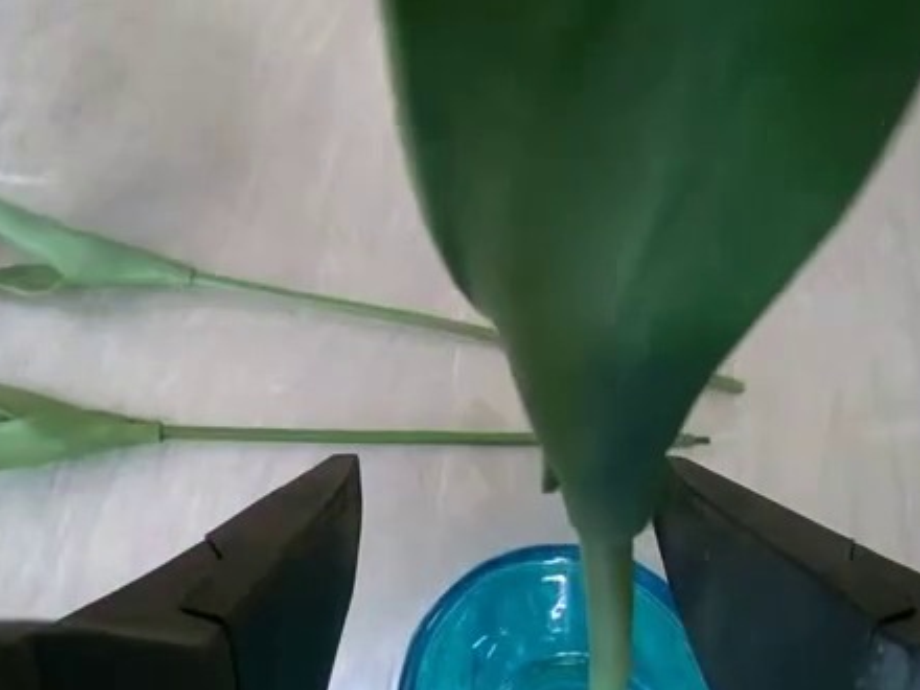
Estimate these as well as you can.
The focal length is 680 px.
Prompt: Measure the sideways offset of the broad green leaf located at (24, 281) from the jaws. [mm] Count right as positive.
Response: -168

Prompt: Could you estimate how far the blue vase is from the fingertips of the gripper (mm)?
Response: 108

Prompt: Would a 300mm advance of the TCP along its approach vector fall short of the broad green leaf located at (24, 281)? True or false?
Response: False

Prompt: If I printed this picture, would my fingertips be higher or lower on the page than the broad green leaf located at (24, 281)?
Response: Lower

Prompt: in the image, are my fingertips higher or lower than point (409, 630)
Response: Higher

